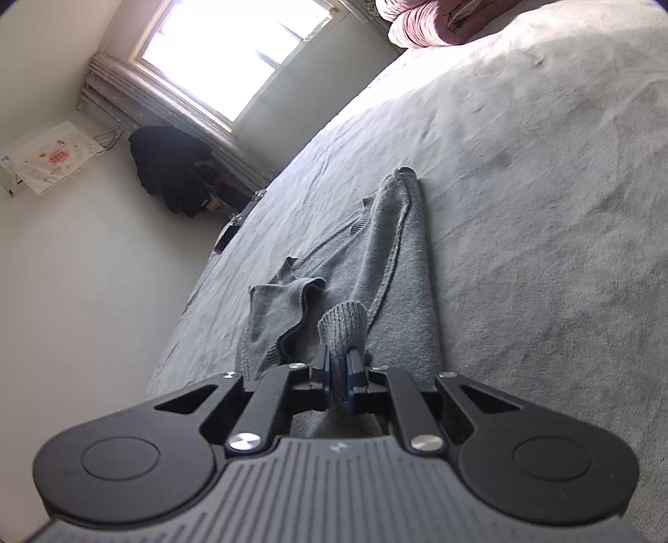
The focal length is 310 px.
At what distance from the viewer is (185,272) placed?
2139 mm

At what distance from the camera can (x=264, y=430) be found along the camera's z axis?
0.061 metres

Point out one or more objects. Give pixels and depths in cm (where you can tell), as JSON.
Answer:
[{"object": "bed cover", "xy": [542, 208], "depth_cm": 16.5}, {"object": "window", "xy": [234, 54]}]

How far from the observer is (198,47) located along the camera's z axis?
6.243 ft

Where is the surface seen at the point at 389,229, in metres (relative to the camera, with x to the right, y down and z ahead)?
(0.048, -0.043, 0.275)

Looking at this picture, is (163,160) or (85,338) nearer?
(85,338)

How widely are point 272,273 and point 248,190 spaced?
7.241ft

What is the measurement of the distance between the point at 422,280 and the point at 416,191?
0.122m

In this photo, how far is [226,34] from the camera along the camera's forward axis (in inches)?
72.73

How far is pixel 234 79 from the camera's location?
2.132 metres

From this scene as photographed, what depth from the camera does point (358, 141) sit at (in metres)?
0.641

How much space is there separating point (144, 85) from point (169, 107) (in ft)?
1.136

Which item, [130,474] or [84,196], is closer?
[130,474]

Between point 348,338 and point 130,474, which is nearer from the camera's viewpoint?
point 130,474

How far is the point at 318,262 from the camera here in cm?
39.9

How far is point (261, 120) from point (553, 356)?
8.515 ft

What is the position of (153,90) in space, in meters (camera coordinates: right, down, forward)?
(-1.526, -1.551, 1.908)

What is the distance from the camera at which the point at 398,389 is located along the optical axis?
0.085 m
